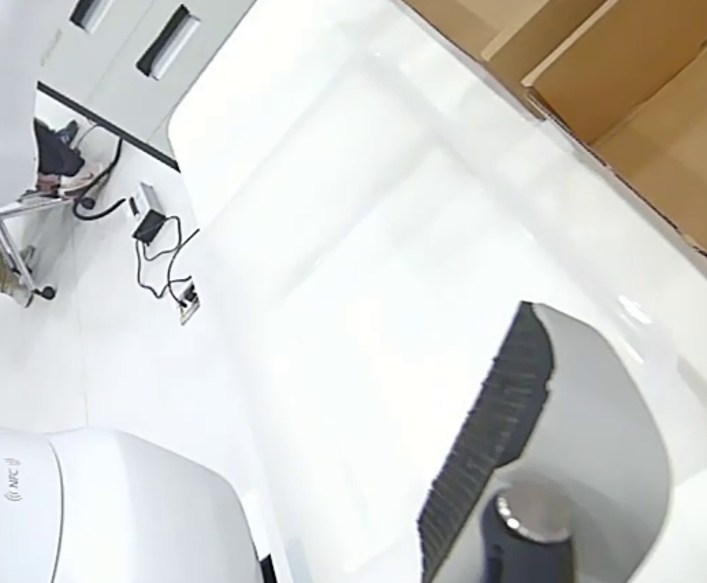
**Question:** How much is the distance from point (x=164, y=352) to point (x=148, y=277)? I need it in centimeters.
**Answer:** Somewhere around 37.2 cm.

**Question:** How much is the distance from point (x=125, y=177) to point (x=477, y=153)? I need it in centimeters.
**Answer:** Somewhere around 240.5 cm.

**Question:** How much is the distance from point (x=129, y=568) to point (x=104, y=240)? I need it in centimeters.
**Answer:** Somewhere around 232.4 cm.

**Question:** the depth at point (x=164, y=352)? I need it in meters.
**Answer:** Estimated at 1.883 m.

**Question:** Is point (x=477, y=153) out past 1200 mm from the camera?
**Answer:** no

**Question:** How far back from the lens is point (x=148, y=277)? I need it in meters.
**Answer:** It's about 2.141 m away.

